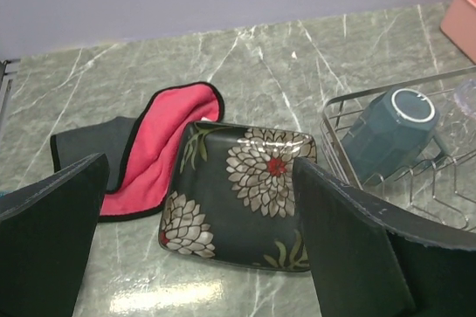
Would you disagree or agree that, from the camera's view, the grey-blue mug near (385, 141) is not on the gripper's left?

agree

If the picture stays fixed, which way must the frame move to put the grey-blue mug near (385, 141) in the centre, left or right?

right

